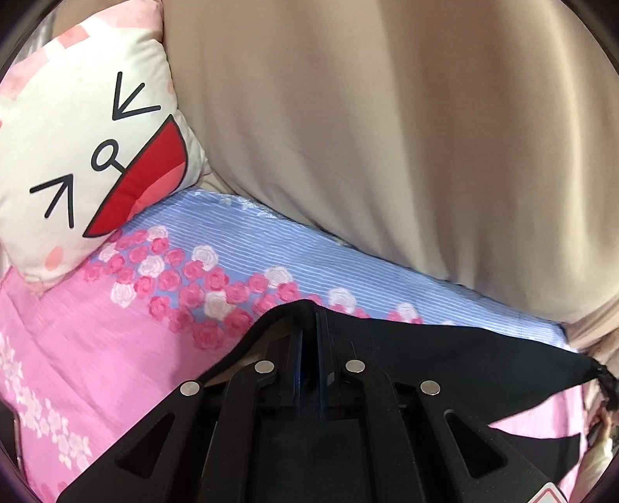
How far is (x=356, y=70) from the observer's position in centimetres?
15.5

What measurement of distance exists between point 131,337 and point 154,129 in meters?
0.252

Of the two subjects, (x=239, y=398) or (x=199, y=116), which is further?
(x=199, y=116)

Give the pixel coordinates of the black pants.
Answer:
(446,360)

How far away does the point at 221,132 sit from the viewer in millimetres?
250

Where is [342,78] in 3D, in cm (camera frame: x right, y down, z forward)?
(2.8, -14.7, 16.4)

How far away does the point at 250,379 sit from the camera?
6.8cm

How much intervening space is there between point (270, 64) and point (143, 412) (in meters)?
0.359

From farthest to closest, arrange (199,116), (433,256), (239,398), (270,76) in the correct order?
(433,256) → (199,116) → (270,76) → (239,398)

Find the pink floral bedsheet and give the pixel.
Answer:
[95, 368]

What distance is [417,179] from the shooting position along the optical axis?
21.7 centimetres

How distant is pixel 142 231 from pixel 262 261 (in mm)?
200

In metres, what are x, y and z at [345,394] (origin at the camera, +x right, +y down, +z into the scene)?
(0.012, 0.046, 0.067)

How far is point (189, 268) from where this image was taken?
293mm

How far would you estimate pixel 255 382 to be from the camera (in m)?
0.067

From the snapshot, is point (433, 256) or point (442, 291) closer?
point (433, 256)

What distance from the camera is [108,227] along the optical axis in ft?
0.765

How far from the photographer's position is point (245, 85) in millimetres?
194

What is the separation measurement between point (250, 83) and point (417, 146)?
17.1 cm
